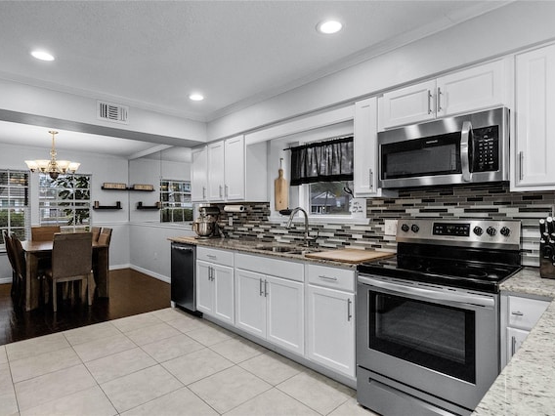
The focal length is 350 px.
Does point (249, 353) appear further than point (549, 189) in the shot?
Yes

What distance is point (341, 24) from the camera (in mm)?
2265

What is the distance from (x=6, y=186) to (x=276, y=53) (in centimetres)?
594

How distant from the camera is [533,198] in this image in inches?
84.4

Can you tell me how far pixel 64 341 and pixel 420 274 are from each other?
326 cm

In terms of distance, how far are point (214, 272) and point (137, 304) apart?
5.50ft

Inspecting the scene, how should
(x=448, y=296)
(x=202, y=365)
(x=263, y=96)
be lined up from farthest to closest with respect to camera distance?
1. (x=263, y=96)
2. (x=202, y=365)
3. (x=448, y=296)

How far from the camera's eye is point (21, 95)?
302 centimetres

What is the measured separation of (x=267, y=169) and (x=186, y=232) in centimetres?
232

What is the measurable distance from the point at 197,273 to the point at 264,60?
92.2 inches

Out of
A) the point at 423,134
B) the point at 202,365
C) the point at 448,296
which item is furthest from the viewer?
the point at 202,365

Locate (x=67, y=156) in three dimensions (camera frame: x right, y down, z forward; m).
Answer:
(-4.05, -0.99, 6.69)

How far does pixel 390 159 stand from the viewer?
250 cm

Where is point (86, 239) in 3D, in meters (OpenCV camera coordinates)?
(-2.52, 0.42, 4.58)

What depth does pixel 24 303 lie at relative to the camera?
4575 mm

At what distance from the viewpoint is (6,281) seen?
5.98 metres

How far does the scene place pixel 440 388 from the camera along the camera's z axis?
191 centimetres

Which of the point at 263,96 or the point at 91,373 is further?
the point at 263,96

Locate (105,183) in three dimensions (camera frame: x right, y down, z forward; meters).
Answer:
(-3.54, -0.51, 7.13)

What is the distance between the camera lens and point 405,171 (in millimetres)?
2426

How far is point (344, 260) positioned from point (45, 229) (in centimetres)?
547

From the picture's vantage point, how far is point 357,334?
2.30m
